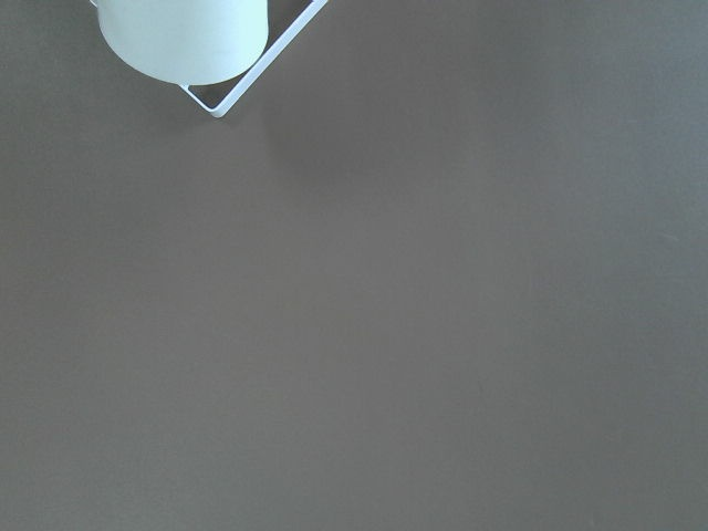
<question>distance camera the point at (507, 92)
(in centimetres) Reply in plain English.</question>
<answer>The depth is 31.5 centimetres.</answer>
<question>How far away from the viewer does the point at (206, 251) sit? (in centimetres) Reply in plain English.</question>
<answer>31.6 centimetres from the camera.</answer>
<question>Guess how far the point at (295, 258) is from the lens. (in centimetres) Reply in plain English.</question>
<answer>Its depth is about 31.7 centimetres.</answer>
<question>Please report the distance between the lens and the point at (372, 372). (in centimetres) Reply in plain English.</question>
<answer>Maybe 32.0 centimetres.</answer>
